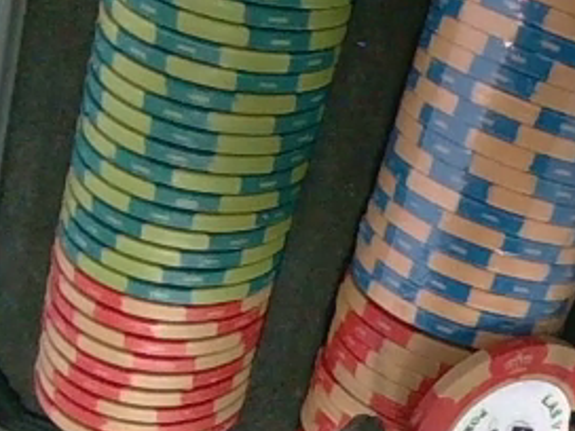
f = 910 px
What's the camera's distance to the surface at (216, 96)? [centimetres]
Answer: 14.6
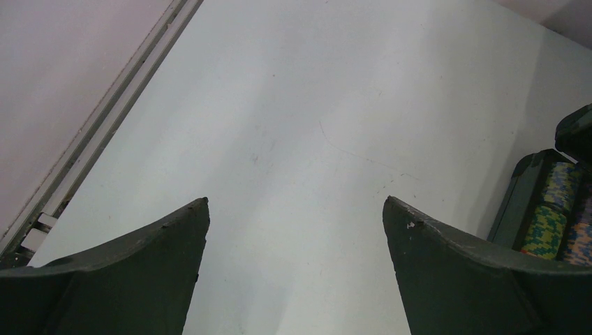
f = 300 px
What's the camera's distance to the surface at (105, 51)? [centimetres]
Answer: 38.5
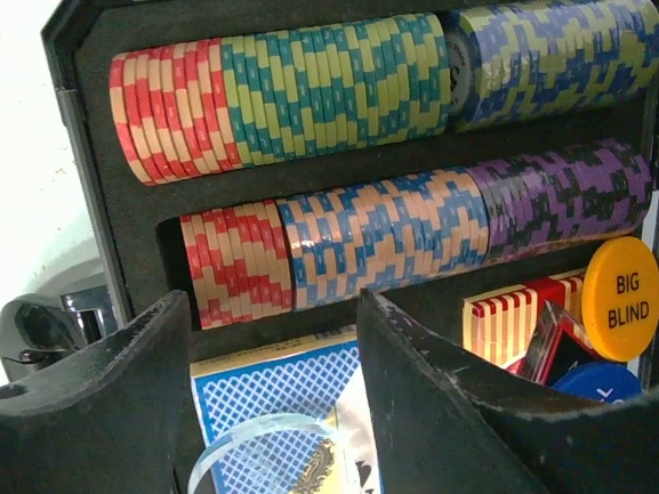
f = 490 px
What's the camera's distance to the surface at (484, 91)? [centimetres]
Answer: 15.6
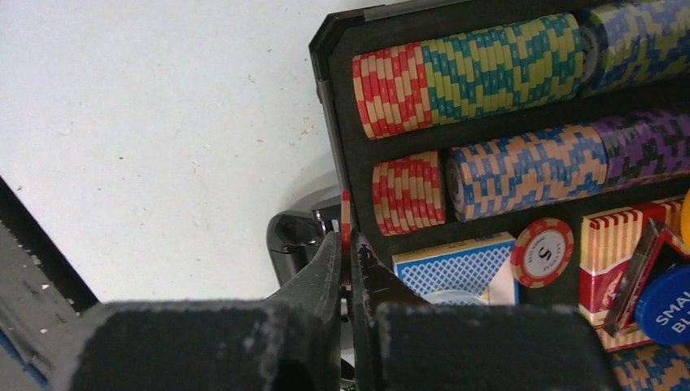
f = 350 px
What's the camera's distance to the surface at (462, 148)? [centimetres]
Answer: 17.1
